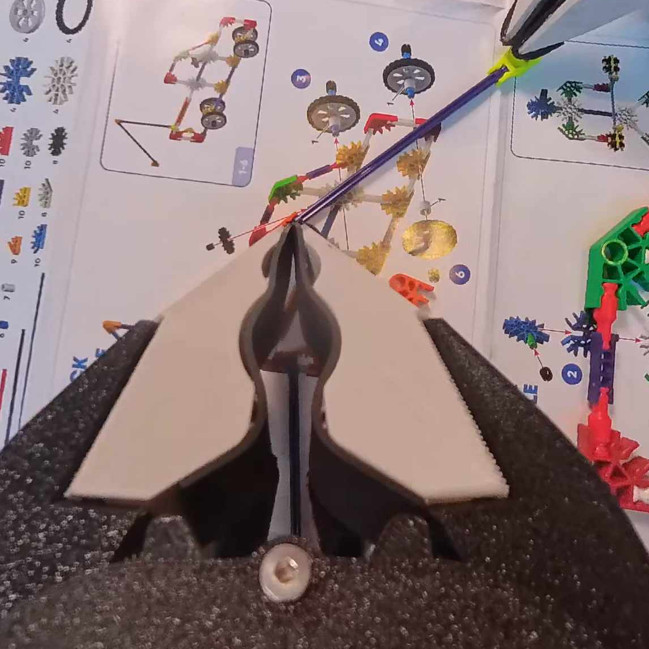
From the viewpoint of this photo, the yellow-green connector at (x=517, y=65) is 157 millimetres away.
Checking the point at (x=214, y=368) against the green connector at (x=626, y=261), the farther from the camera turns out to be the green connector at (x=626, y=261).
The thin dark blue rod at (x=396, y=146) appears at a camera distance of 154 millimetres.
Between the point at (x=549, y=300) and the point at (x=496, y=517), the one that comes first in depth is the point at (x=496, y=517).
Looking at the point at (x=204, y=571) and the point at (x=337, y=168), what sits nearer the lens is the point at (x=204, y=571).
